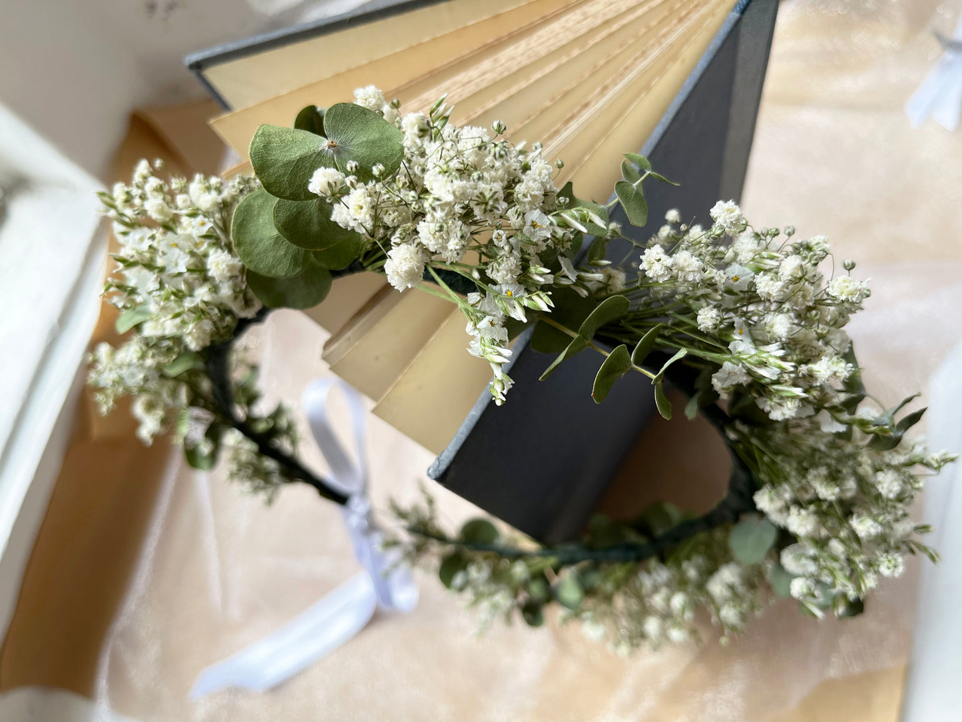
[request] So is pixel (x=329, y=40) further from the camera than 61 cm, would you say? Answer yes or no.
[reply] No
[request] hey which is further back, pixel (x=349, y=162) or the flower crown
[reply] The flower crown
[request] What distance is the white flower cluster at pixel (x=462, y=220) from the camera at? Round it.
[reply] 20 cm
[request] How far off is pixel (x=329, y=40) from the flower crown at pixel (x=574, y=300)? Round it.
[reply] 15 cm
